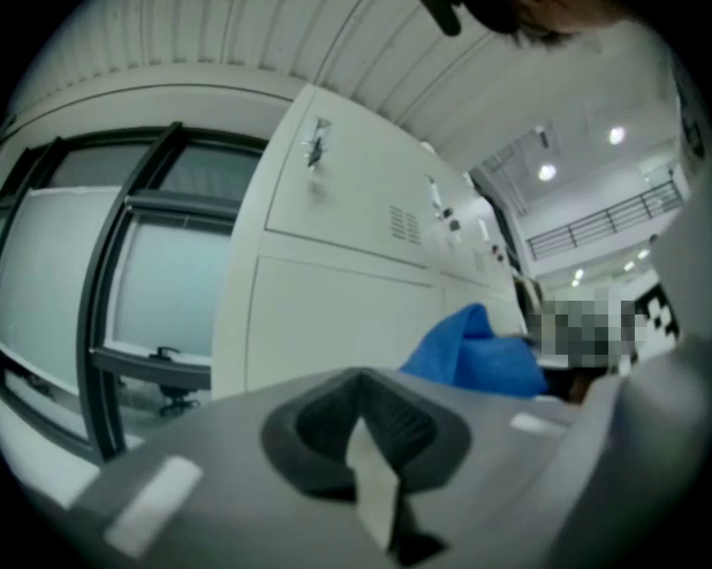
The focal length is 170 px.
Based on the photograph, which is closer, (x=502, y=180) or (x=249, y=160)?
(x=249, y=160)

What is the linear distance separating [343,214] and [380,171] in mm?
151

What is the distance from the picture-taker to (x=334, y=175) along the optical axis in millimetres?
233

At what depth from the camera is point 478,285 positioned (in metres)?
0.39

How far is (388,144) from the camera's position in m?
0.34

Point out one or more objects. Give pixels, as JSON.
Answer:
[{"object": "cloth", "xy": [477, 356]}]

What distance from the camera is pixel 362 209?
0.24 metres

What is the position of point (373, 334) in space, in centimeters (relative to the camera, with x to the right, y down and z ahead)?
(2.2, 6.1, 20.6)

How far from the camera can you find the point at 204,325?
0.66 m

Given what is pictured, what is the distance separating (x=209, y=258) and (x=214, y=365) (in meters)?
0.89

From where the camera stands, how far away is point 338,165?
24.3cm

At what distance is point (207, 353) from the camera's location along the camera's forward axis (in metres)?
0.64

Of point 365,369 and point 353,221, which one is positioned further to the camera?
point 353,221

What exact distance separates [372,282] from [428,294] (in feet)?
0.36

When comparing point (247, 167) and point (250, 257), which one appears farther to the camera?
point (247, 167)

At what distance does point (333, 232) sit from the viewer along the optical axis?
0.690 ft

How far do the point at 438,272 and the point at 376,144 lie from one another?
0.30m

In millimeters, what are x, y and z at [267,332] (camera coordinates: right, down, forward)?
(-83, 45, 151)
